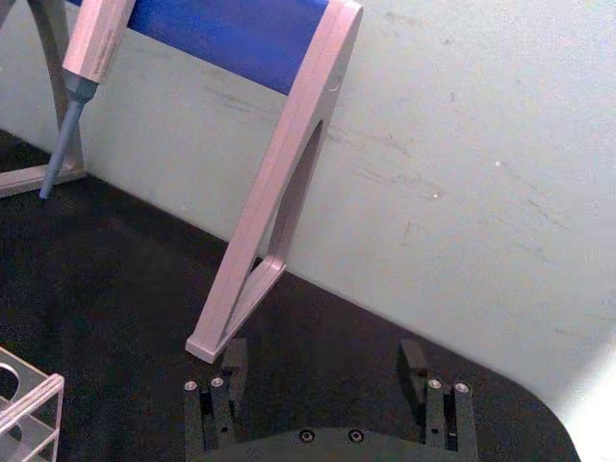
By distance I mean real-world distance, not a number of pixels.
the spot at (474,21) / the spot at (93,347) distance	406mm
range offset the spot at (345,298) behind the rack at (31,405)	294mm
